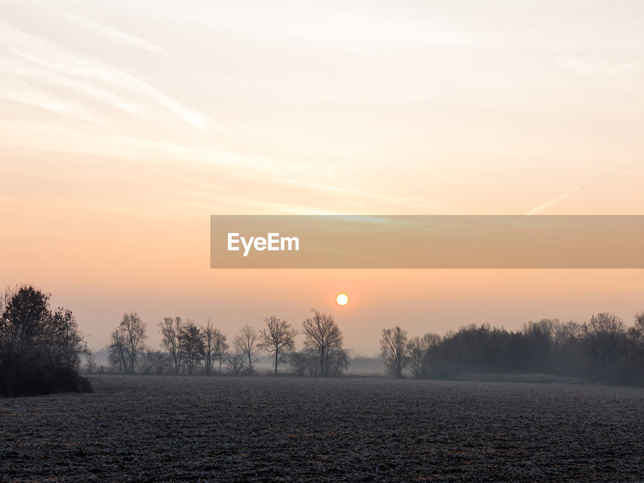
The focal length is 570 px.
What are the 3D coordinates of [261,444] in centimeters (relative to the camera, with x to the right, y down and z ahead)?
(-232, 775, 2171)

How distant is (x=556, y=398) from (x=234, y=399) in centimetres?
2749

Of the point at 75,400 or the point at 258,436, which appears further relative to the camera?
the point at 75,400

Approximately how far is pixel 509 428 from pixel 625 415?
435 inches

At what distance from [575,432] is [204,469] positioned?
56.7 feet

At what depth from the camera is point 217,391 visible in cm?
5326

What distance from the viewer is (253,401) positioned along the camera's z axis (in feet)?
133

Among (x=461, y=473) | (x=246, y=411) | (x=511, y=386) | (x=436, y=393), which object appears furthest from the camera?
(x=511, y=386)

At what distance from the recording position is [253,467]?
1768 cm

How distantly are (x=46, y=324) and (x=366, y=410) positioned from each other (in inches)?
1553

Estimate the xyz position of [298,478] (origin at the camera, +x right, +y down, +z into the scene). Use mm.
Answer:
(-670, 6750, 16199)

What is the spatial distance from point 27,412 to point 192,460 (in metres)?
17.2

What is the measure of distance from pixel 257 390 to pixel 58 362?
18208 mm

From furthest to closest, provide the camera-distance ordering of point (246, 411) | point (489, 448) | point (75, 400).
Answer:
point (75, 400) → point (246, 411) → point (489, 448)

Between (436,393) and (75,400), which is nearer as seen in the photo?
(75,400)

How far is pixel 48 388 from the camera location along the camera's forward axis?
1809 inches

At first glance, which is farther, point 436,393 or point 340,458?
point 436,393

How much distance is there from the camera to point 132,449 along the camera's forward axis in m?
20.3

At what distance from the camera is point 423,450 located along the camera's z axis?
68.4 ft

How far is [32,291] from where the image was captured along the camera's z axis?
193 feet

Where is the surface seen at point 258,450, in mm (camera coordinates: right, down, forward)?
(-2268, 7517, 20426)

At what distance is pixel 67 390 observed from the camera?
4742cm

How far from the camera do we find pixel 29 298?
2291 inches
